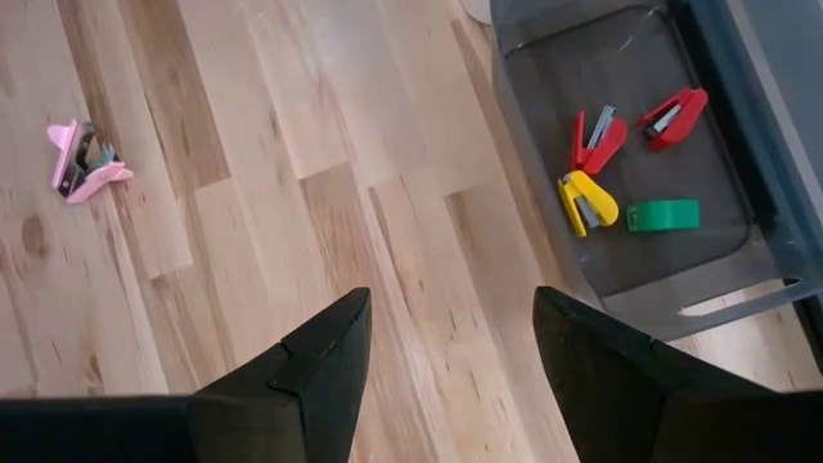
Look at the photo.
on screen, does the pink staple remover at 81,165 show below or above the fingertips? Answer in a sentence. In the photo, the pink staple remover at 81,165 is above the fingertips.
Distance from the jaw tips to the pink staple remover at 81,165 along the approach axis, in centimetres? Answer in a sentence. Looking down the gripper's axis, the fingertips are behind the pink staple remover at 81,165 by 18.7 centimetres.
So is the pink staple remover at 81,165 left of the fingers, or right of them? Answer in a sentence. In this image, the pink staple remover at 81,165 sits on the gripper's left.
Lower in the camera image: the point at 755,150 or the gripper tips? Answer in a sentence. In the camera image, the gripper tips appear lower than the point at 755,150.
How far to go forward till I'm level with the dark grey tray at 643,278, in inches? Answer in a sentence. To be level with the dark grey tray at 643,278, the gripper must still advance 5.5 inches.
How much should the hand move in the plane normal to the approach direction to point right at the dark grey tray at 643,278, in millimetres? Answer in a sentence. To center the dark grey tray at 643,278 on the tool axis, the gripper moves 132 millimetres to the right and 65 millimetres down.
